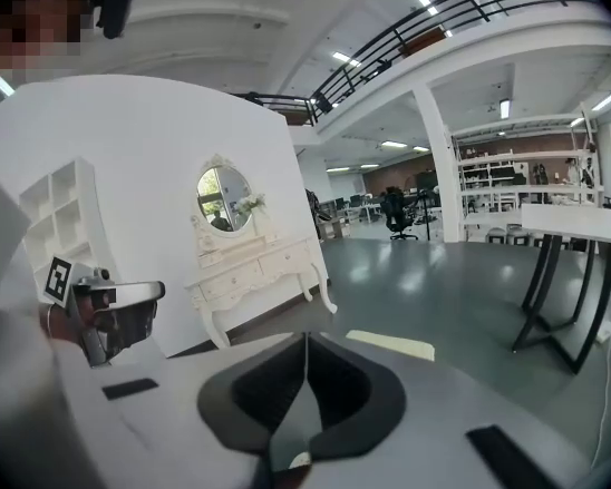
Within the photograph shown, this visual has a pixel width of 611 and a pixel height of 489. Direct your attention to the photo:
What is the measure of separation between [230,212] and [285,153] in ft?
2.62

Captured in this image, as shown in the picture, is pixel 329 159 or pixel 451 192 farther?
pixel 329 159

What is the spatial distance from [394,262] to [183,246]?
232.0 cm

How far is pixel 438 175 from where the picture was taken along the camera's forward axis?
5.955 feet

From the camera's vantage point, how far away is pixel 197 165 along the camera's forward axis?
1148 millimetres

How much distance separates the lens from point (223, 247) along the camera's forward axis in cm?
123.9

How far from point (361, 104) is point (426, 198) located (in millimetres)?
1916

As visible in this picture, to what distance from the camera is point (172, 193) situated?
3.525ft

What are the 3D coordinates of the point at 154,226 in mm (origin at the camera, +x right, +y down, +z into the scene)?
(-1139, -138, 1025)

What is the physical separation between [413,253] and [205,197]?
2.54 metres

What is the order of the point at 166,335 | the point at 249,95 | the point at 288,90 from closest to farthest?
the point at 166,335 < the point at 249,95 < the point at 288,90

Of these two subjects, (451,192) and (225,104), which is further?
(451,192)

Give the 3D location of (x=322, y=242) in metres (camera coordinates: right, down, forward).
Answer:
(0.435, -0.056, 4.224)

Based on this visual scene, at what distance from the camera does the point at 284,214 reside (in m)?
1.55

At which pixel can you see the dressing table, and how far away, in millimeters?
[248,272], 1039 millimeters

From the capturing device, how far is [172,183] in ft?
3.50

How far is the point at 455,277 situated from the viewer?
129.1cm

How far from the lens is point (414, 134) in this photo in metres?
3.52
